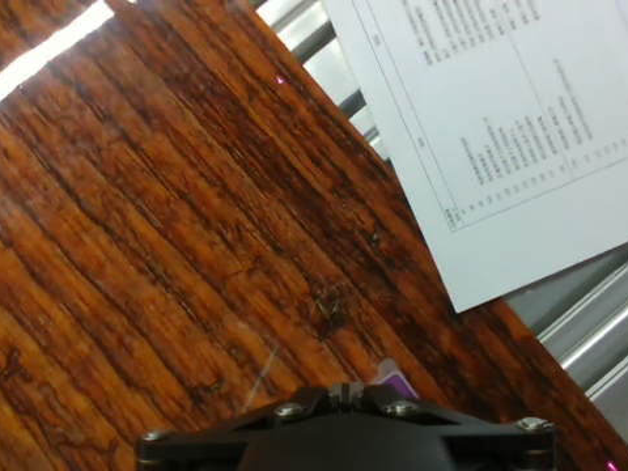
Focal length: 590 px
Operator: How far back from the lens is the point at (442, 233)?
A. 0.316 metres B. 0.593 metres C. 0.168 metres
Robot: A
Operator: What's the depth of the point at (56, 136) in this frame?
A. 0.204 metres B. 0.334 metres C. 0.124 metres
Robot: B
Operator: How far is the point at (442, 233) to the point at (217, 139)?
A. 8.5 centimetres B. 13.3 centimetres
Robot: B
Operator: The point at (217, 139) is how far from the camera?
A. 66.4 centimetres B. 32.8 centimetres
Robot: B
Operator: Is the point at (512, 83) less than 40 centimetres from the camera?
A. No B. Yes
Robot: B
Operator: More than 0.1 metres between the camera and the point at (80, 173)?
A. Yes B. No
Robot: A
